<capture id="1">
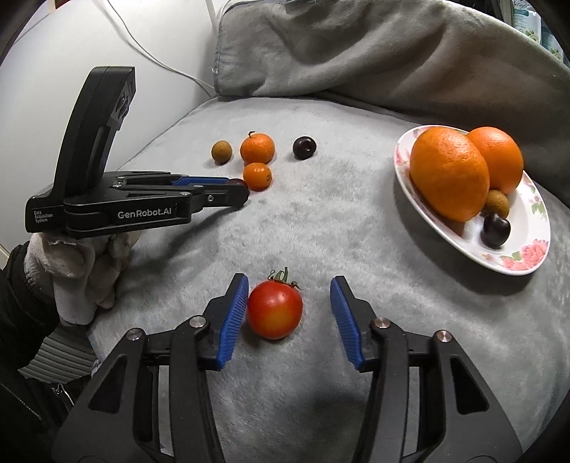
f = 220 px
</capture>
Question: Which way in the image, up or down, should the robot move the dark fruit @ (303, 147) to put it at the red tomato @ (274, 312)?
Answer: down

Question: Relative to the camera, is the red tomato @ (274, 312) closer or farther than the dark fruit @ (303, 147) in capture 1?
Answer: closer

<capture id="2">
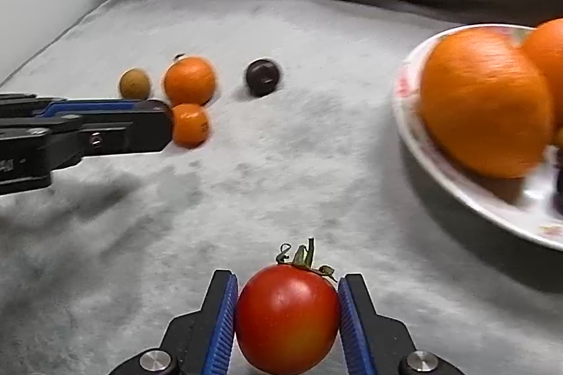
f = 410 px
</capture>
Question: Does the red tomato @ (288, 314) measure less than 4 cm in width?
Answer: yes

